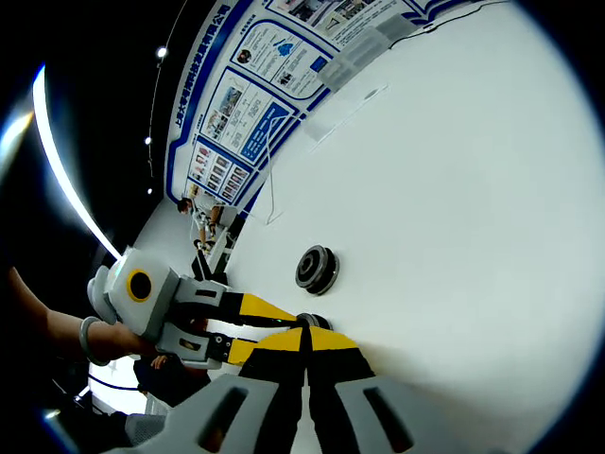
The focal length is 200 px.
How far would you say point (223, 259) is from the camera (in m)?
2.064

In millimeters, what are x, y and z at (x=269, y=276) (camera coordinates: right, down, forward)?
(-55, 65, 295)

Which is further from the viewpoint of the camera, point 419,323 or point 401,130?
point 401,130

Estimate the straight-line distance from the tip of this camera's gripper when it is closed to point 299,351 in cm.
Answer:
4.7

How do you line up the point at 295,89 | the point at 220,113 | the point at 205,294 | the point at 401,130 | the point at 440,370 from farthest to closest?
the point at 220,113, the point at 295,89, the point at 401,130, the point at 205,294, the point at 440,370

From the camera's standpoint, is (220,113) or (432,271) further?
(220,113)

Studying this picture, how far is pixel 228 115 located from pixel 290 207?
248.3 cm

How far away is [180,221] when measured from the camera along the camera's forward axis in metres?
3.966

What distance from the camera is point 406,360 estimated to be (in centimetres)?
8.0

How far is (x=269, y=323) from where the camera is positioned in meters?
0.145

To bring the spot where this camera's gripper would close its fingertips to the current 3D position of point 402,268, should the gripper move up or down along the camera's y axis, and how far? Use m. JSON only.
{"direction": "up", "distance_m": 0.040}

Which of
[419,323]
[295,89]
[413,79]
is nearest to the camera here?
[419,323]

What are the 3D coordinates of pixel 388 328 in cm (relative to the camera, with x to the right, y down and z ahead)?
(4.8, 5.6, 10.2)

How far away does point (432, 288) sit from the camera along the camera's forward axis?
9.1 cm

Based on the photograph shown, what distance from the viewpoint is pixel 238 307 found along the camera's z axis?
0.147 metres

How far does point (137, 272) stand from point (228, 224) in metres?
2.404

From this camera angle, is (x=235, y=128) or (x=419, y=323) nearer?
(x=419, y=323)

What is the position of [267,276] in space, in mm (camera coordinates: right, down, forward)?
(-59, 66, 301)

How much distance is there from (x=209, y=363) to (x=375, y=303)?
133mm

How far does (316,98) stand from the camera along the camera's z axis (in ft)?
6.011

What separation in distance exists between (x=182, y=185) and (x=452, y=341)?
14.442ft

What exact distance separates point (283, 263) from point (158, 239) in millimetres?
4641

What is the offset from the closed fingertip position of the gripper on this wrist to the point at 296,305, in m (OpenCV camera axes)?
(-0.014, 0.011, 0.071)

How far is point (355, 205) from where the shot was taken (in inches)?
7.79

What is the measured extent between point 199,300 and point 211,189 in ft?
12.348

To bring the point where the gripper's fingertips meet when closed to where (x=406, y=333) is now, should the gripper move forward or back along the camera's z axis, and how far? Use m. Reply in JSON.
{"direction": "back", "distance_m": 0.036}

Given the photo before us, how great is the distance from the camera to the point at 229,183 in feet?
10.546
